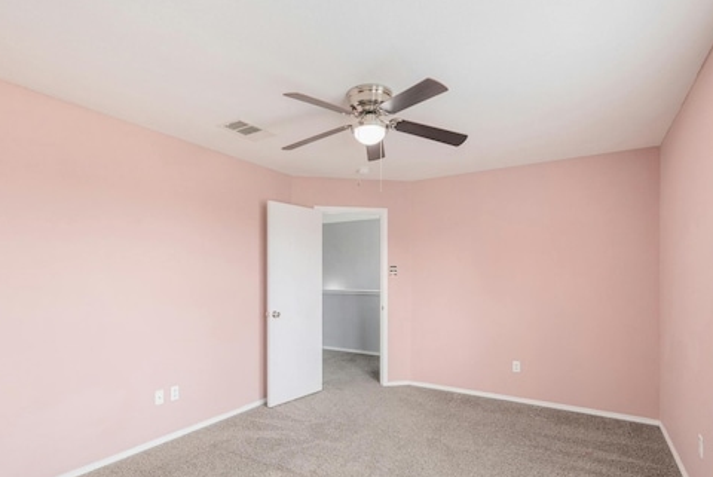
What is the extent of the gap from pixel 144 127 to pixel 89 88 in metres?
0.65

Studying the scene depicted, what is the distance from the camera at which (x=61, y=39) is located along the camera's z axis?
1.94 meters

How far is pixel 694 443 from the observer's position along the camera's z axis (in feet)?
7.90

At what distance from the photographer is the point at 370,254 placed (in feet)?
21.9

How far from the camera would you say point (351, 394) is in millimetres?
4351

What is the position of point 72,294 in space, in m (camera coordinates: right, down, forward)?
(-1.88, 0.37, 2.59)

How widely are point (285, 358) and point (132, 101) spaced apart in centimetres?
269

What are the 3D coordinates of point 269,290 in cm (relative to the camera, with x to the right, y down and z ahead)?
(-88, 53, 401)

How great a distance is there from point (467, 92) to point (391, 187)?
2346mm

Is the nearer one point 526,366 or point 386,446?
point 386,446

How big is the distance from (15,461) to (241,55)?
8.76 ft

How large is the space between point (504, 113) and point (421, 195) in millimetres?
1984

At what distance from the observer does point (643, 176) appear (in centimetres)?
374

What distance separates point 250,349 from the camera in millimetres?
3975

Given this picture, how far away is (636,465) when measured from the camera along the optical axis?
278 cm

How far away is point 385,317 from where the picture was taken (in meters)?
4.74

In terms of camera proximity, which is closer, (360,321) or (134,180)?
(134,180)

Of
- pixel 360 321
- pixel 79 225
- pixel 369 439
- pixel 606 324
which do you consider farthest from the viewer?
pixel 360 321

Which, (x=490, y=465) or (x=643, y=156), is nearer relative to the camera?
(x=490, y=465)

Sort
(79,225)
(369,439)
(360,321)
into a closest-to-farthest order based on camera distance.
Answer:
1. (79,225)
2. (369,439)
3. (360,321)

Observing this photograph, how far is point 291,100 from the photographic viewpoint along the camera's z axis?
259 cm

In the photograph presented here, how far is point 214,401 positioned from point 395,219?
9.04 ft

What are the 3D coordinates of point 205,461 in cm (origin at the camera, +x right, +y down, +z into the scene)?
(-108, 159, 278)
